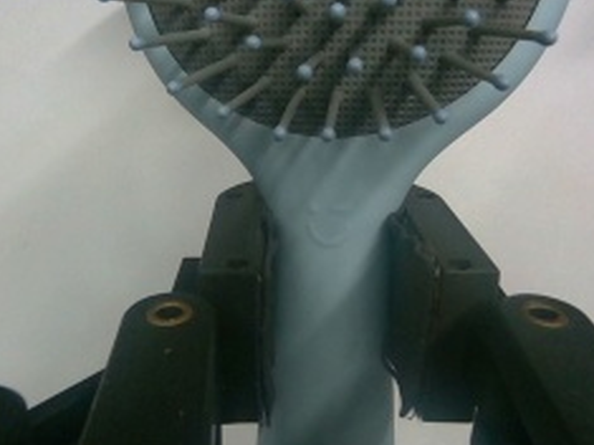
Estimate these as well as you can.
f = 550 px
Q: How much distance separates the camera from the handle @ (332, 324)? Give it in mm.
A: 87
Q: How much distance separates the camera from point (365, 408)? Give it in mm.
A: 88
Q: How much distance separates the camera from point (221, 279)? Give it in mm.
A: 72
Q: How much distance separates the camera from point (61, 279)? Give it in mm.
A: 249
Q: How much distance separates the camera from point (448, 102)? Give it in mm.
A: 78
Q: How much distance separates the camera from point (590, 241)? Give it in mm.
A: 261
